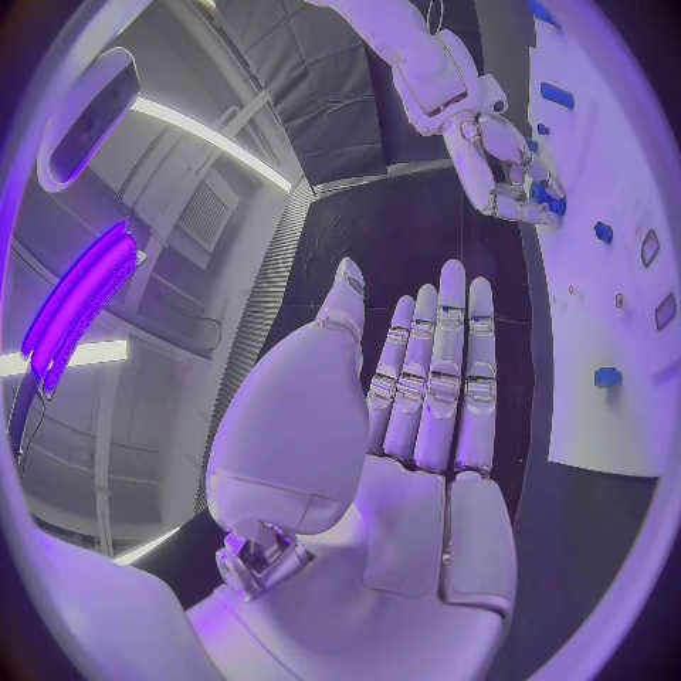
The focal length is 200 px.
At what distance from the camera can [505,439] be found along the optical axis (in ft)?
1.558

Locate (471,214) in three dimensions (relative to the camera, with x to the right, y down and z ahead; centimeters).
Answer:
(64.5, -51.5, 75.8)

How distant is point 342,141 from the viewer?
3.348 feet

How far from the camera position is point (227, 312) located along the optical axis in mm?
1607

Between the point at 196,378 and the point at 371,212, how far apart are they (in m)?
1.781

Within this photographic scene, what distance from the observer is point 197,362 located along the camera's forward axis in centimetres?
148.2

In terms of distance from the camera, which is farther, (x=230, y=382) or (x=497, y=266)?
(x=230, y=382)

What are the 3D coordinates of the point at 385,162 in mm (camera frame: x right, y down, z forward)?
(285, -984, 1074)

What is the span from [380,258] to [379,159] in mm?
653

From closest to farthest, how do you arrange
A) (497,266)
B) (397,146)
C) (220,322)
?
1. (497,266)
2. (397,146)
3. (220,322)

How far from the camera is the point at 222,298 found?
170.4 cm

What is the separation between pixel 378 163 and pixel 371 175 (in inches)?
3.64

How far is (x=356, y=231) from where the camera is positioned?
1093mm

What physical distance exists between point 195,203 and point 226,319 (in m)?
1.167

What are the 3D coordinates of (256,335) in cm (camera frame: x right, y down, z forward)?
(-62.4, -4.5, 129.6)

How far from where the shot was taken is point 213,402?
1324 mm

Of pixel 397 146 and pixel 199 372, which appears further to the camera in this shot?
pixel 199 372

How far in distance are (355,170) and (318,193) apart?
43.4 centimetres

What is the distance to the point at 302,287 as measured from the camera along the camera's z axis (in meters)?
1.177

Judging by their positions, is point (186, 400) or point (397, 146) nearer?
point (397, 146)

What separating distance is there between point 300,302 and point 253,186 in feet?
6.555

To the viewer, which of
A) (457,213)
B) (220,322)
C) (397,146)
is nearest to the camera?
(457,213)

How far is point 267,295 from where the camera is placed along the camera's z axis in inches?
53.97
